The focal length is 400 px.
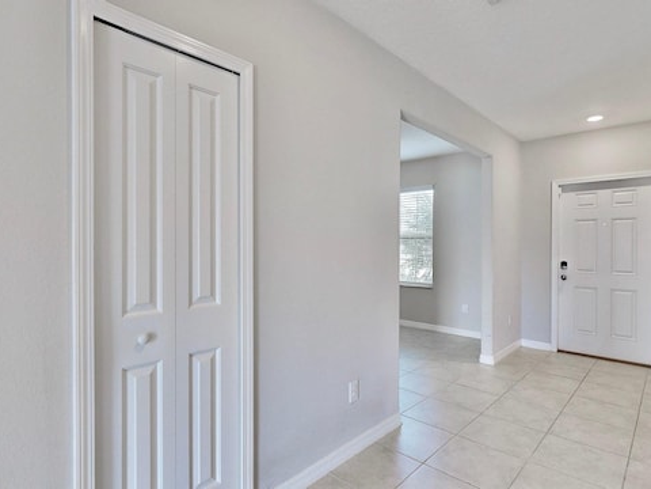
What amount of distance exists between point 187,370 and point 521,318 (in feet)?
14.1

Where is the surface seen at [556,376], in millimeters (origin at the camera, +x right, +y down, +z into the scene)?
(2182, 1246, 3683)

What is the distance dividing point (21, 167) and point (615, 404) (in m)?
3.96

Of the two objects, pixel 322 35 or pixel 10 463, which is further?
pixel 322 35

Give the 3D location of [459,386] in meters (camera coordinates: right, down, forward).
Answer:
(1.19, 1.25, 3.49)

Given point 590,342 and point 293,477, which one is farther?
point 590,342

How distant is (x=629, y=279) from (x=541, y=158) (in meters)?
1.60

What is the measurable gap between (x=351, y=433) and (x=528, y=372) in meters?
2.31

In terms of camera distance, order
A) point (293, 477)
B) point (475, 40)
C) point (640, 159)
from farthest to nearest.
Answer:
point (640, 159)
point (475, 40)
point (293, 477)

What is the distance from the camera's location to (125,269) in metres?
1.44

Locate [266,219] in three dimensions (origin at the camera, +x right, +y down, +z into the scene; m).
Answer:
(-0.27, -0.12, 1.89)

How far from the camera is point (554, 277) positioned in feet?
14.8

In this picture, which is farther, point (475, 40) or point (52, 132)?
point (475, 40)

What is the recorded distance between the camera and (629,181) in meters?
4.07

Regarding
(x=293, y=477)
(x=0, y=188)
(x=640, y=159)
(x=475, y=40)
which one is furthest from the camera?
(x=640, y=159)

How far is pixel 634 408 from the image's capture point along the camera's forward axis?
9.78 ft

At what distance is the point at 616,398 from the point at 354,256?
262cm

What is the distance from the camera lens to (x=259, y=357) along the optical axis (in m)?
1.87

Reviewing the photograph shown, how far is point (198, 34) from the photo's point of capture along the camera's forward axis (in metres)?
1.64

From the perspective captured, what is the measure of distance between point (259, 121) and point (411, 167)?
14.5 feet

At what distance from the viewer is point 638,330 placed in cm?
404

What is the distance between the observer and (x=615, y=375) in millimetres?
3717

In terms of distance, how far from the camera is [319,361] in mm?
2155
